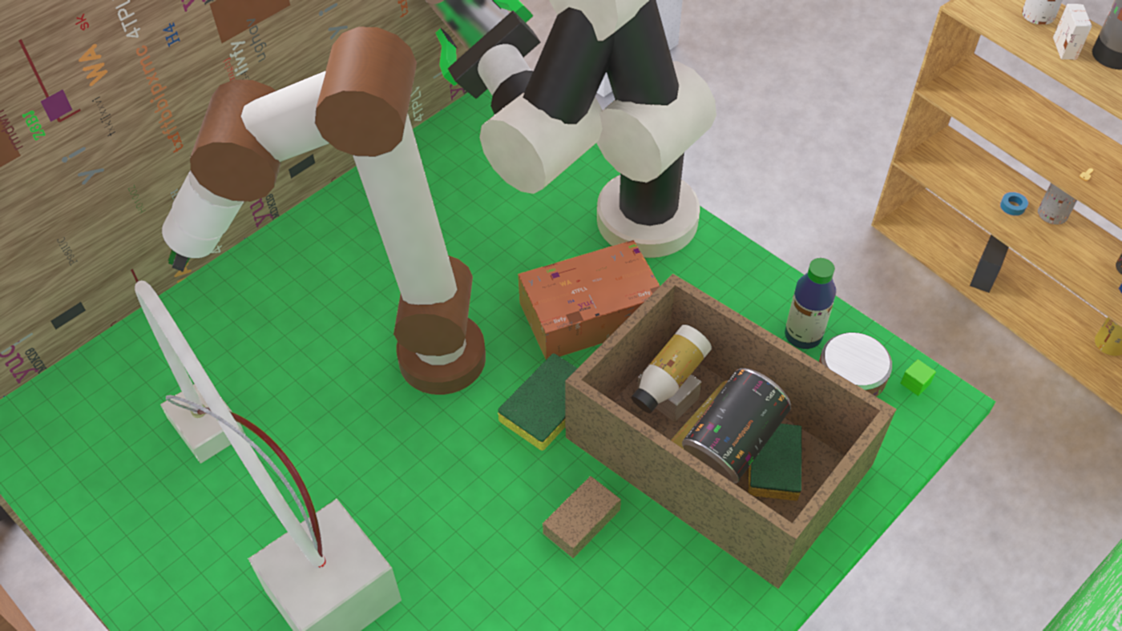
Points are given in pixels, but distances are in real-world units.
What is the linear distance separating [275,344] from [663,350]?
1.623ft

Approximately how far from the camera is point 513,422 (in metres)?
1.317

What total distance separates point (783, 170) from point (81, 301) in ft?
6.478

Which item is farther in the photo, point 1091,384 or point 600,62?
point 1091,384

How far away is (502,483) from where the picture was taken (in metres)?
1.294

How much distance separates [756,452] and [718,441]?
1.98 inches

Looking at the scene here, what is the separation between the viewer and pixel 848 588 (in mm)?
2215

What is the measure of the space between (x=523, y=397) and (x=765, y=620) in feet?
1.235

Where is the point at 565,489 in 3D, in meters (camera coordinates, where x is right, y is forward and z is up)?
(0.005, 1.288, -0.201)

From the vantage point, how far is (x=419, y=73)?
5.241 feet

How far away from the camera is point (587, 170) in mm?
1602

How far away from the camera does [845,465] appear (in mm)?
1168

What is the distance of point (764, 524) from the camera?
1141mm

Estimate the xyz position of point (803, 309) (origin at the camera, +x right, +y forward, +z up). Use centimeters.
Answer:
(29.3, 135.1, 0.7)

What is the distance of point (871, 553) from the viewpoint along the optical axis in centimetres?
226.1

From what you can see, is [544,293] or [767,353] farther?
[544,293]

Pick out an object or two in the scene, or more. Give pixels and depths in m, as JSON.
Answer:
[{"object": "sponge", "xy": [778, 465], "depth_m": 1.273}, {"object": "box", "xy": [581, 516], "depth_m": 1.237}]

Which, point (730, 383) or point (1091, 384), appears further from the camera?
point (1091, 384)
